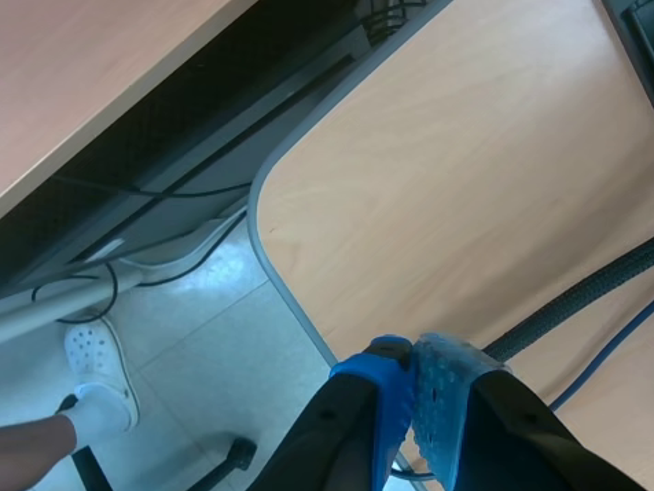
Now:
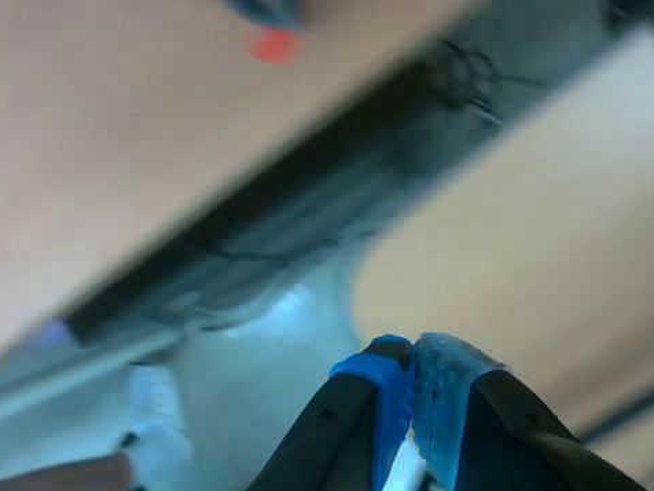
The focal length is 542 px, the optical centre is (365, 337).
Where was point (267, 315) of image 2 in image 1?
[204, 267]
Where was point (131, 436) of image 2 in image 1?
[71, 399]
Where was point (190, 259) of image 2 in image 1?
[105, 200]
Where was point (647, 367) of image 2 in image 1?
[559, 277]
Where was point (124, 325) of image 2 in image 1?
[42, 276]
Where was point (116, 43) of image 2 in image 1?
out of view
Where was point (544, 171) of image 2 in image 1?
[451, 77]
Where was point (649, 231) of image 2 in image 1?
[556, 138]
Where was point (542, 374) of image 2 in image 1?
[458, 290]
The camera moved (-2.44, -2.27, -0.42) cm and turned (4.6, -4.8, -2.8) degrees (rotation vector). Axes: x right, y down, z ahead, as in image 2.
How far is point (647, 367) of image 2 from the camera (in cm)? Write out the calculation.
Match in image 1: (559, 277)
Lens distortion: small
With the camera's turn undone = (559, 277) rotated by (-4.6, 4.8, 2.8) degrees = (613, 330)
Parallax in y = 330 - 367 = -37 px
Pixels from centre = 330 - 337 = -7 px
Depth = (focal length * move down - pixels from centre * move ahead) / parallax = (542 * (-2.27) - (-7) * (-0.42)) / (-37) = (-1230.34 - 2.94) / (-37) = -1233.28 / (-37) = 33.3 cm
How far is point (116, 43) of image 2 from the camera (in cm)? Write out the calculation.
Match in image 1: out of view, so can't triangulate
Depth by eye ≈ 36.2 cm
